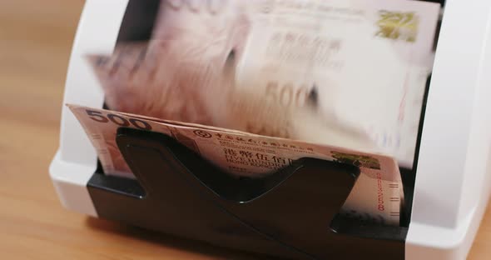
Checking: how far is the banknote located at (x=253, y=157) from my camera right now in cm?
54.2 centimetres
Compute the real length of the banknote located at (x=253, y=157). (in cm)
15.6 centimetres
